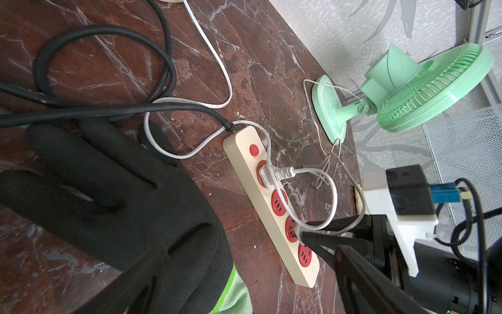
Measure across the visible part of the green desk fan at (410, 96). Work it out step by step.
Real size ≈ 17.6 cm
Endpoints: (386, 51), (424, 122)
Size in the image = √((424 - 386)² + (122 - 51)²) = 81 px
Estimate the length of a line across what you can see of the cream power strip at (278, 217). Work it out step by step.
Real size ≈ 24.3 cm
Endpoints: (236, 133), (313, 286)
Size in the image = √((313 - 236)² + (286 - 133)²) = 171 px
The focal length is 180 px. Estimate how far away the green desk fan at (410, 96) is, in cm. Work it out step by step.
Distance = focal length · real size / size in the image = 180 · 17.6 / 81 = 39.1 cm
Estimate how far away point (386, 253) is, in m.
0.180
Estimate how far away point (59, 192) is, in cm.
11.7
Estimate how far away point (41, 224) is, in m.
0.109
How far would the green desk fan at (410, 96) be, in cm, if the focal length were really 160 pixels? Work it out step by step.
Distance = focal length · real size / size in the image = 160 · 17.6 / 81 = 34.8 cm
